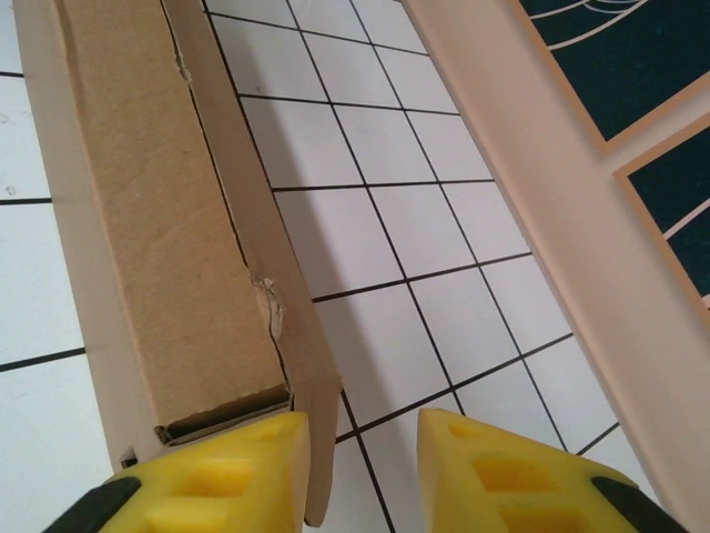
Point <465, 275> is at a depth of 432 millimetres.
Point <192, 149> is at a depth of 142 millimetres.
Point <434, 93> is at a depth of 548 millimetres.
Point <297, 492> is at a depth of 80 millimetres.
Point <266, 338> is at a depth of 127 millimetres.
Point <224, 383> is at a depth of 117 millimetres.
